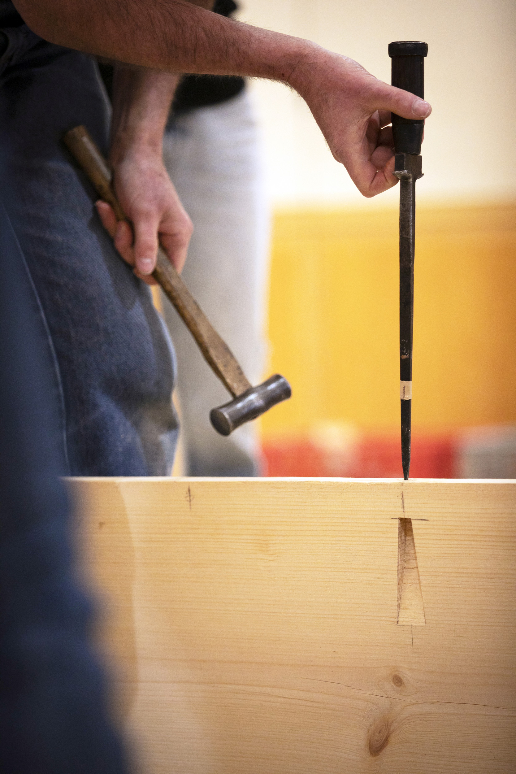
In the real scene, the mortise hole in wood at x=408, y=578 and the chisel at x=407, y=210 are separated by 32.0 cm, point to point.
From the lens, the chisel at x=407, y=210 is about 86.2 cm away.
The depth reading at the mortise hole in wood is 80.6 cm.
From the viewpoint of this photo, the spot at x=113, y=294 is 102.4 cm away.
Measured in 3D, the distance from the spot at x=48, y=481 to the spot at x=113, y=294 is 37.3 cm.
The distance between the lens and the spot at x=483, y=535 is 78.3 cm.
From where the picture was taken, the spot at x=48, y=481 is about 69.0 cm away.
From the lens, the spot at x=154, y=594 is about 84.1 cm away.
